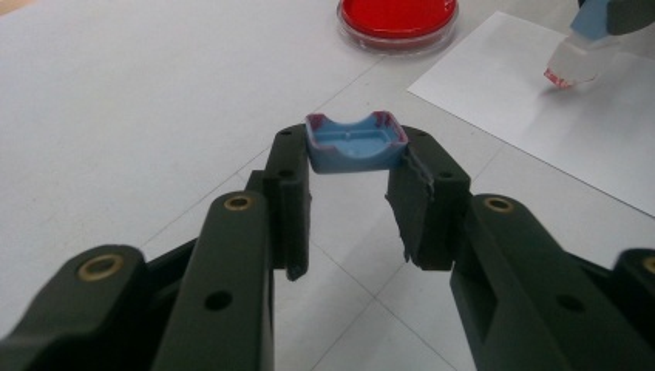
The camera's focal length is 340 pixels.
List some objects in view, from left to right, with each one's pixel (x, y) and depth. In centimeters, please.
1. red petri dish: [385, 25]; 21.3 cm
2. white paper sheet: [601, 132]; 16.8 cm

